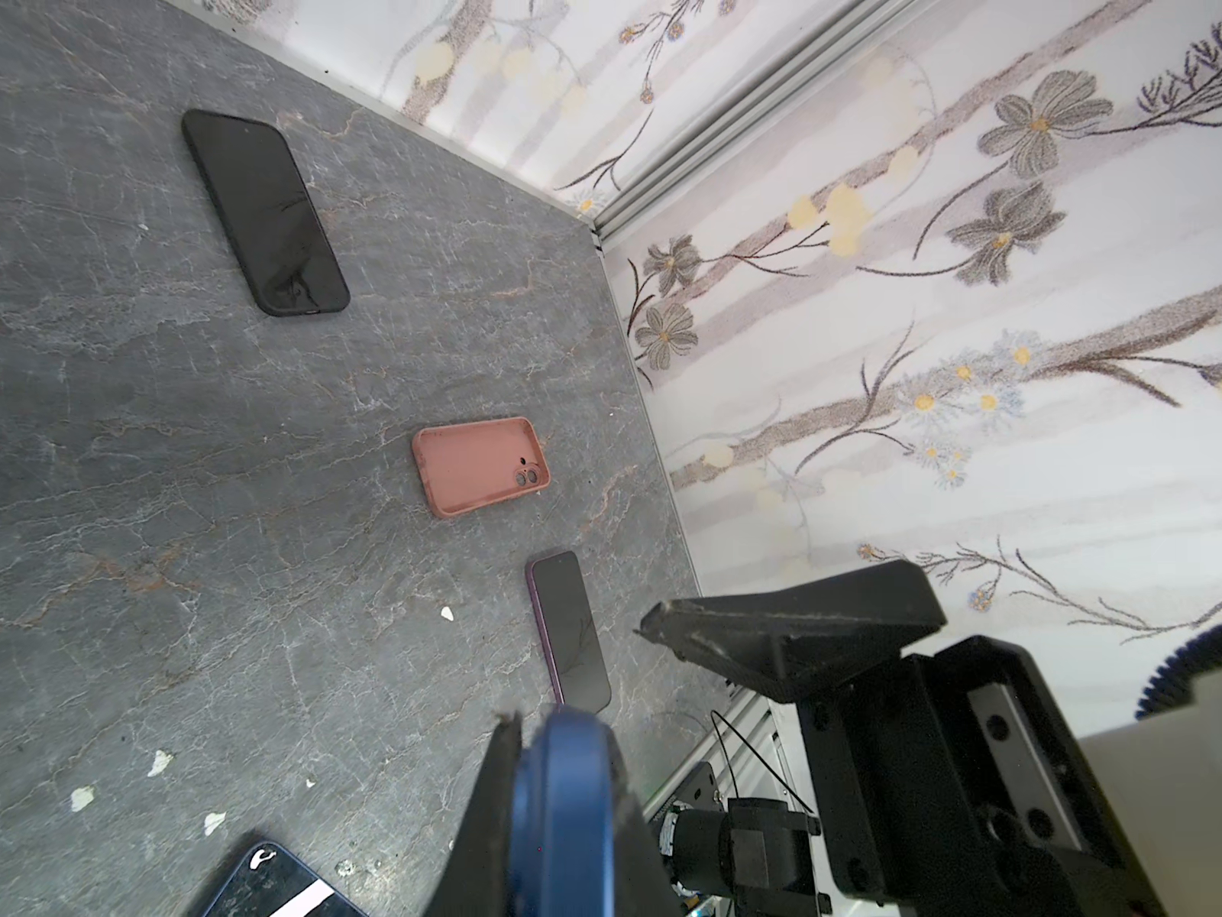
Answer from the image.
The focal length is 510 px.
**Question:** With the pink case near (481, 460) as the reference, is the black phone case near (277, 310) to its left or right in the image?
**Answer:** left

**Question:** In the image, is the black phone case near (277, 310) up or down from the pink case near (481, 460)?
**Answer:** up

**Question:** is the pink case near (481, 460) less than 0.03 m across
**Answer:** no

